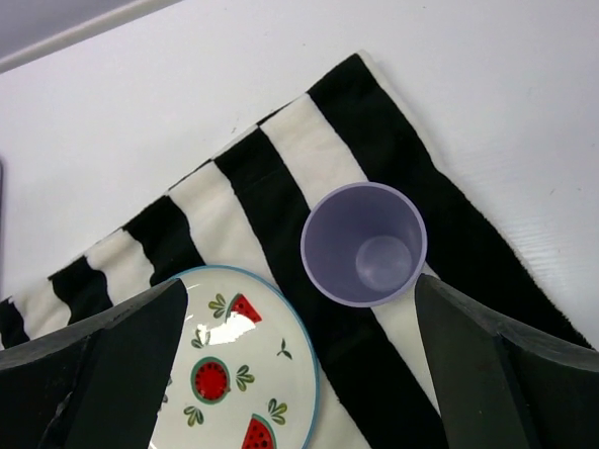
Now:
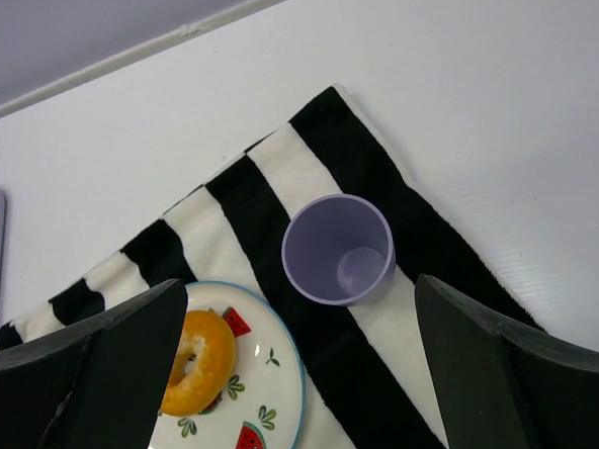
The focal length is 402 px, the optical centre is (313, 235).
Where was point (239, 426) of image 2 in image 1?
[248, 417]
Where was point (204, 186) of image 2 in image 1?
[213, 161]
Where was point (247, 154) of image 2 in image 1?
[260, 127]
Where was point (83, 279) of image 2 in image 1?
[84, 257]
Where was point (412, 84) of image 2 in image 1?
[446, 53]
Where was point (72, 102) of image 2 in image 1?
[70, 62]
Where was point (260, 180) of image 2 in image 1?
[274, 157]
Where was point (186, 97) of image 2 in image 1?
[194, 60]
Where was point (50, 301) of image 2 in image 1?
[49, 279]
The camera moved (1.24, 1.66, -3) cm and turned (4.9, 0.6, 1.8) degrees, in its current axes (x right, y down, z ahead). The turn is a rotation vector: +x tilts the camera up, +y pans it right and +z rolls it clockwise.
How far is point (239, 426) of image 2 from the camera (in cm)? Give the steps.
Match in image 1: (248, 417)
Lens distortion: small
Corrected for the turn = (248, 417) rotated by (-4.9, -0.6, -1.8) degrees = (247, 463)
Parallax in y = 463 - 426 = 37 px
Pixels from centre = 463 - 235 = 228 px
Depth = (focal length * move down - pixels from centre * move ahead) / parallax = (402 * 1.66 - 228 * (-3)) / 37 = (667.32 - (-684)) / 37 = 1351.32 / 37 = 36.5 cm
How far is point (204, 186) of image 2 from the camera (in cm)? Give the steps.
Match in image 1: (213, 161)
Lens distortion: small
Corrected for the turn = (213, 161) rotated by (-4.9, -0.6, -1.8) degrees = (208, 199)
Parallax in y = 199 - 186 = 13 px
Pixels from centre = 199 - 235 = -36 px
Depth = (focal length * move down - pixels from centre * move ahead) / parallax = (402 * 1.66 - (-36) * (-3)) / 13 = (667.32 - 108) / 13 = 559.32 / 13 = 43.0 cm
